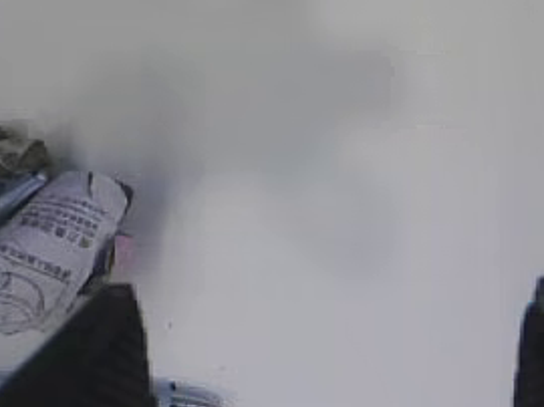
- How far off is point column 375, row 307 from whoever took this picture, in cm?
- 32.4 cm
- Kindly provide the distance between point column 77, row 305 and point column 375, row 307. (Unit: cm)
- 9.4 cm
- Say which is more distant from the camera: point column 248, row 220 or point column 142, row 377.
- point column 248, row 220
- Camera-to-point column 381, row 83 range, in cm?
- 33.3 cm
- What's the distance to point column 77, row 305 from the camera position, in cm?
- 31.1 cm
